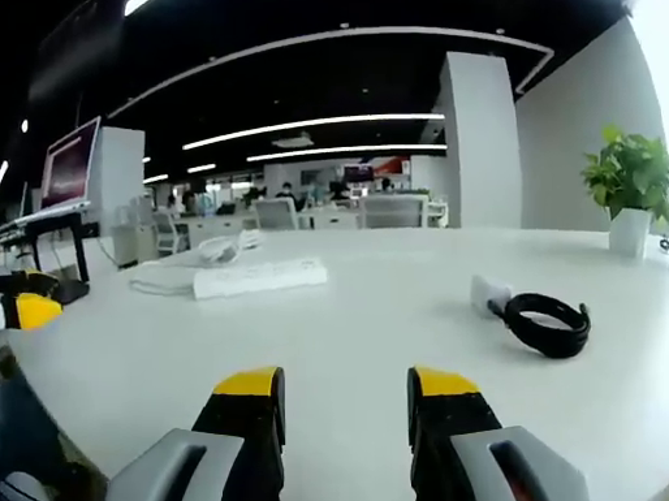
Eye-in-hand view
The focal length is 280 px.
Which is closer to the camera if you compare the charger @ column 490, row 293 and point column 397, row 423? Point column 397, row 423
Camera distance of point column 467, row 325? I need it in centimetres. Roughly 25.6 cm
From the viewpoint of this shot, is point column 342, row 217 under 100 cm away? Nope
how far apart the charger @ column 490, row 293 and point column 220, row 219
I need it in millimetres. Roughly 3005 mm
